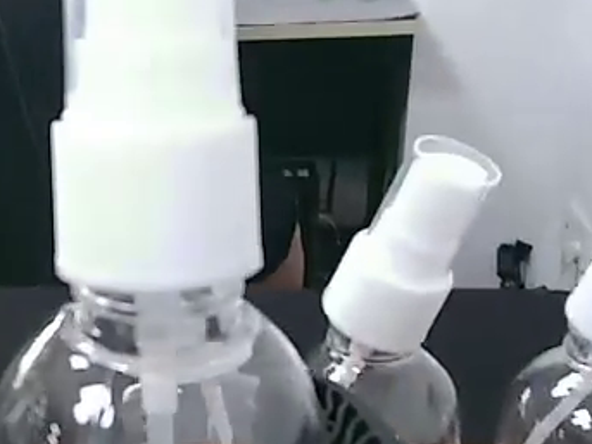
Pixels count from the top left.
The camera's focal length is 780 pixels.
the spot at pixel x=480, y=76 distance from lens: 163.0 cm
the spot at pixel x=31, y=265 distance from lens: 65.9 cm
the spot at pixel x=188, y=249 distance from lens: 9.1 cm
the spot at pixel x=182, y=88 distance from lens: 8.9 cm
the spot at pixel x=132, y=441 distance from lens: 9.2 cm
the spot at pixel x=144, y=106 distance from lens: 8.8 cm
